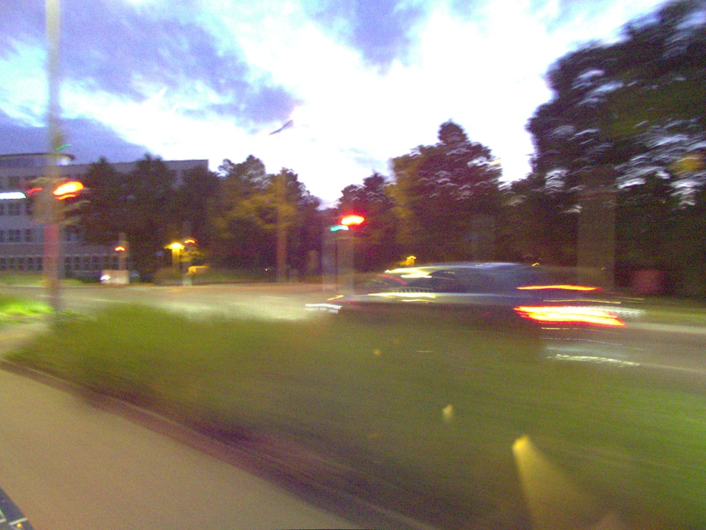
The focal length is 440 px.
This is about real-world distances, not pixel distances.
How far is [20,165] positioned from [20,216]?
1011 cm

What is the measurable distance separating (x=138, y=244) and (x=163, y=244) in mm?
2563

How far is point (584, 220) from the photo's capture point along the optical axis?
22923mm

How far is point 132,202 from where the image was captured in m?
47.9

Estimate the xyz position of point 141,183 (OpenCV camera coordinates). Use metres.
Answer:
(-23.40, -8.74, 47.53)

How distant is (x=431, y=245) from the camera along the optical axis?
55510 mm

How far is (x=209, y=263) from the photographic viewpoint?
1864 inches

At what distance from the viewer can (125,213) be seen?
1782 inches

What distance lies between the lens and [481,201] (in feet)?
94.2

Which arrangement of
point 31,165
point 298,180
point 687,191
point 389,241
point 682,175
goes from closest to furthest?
point 682,175
point 687,191
point 389,241
point 298,180
point 31,165

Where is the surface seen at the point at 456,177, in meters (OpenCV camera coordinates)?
(6.53, -5.43, 28.37)

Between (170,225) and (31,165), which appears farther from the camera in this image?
(31,165)

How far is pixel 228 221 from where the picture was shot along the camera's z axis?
3871 centimetres

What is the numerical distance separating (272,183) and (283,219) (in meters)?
3.76

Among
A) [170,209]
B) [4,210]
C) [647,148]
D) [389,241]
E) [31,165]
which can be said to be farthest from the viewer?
[31,165]

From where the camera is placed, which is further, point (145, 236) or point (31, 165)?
point (31, 165)

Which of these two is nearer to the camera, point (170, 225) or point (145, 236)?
point (170, 225)

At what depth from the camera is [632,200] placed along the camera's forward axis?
847 inches

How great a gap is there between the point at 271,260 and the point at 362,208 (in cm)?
1391

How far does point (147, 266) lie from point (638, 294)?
4896 cm

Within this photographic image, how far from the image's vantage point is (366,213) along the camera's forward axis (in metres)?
50.8

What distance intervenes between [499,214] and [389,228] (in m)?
20.8

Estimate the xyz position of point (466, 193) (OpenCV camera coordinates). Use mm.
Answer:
(8284, -5078, 32790)
